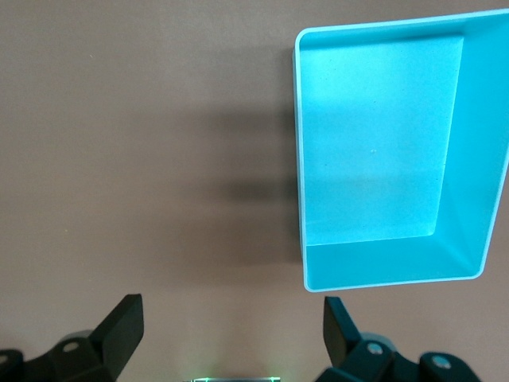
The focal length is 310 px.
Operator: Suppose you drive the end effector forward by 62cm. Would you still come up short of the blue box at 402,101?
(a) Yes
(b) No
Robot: b
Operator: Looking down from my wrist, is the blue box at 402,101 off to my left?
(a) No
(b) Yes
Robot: a
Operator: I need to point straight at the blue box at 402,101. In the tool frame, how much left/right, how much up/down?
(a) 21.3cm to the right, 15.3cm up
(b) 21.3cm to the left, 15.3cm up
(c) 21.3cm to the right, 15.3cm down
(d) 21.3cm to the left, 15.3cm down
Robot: a
